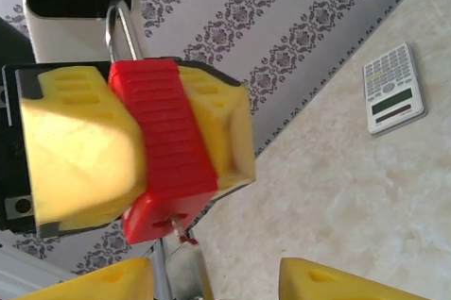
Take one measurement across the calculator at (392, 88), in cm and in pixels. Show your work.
True size ≈ 8.1 cm
Edge pixels: (365, 95), (419, 82)
Apparent size = √((419 - 365)² + (95 - 82)²) = 56 px
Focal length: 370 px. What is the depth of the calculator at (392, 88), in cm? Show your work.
Distance = focal length × true size / apparent size = 370 × 8.1 / 56 = 53.5 cm
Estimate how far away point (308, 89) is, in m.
0.81
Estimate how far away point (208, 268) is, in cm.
62.8
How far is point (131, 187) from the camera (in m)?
0.09
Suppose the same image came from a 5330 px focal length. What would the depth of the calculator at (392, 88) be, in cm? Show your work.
Distance = focal length × true size / apparent size = 5330 × 8.1 / 56 = 770.9 cm
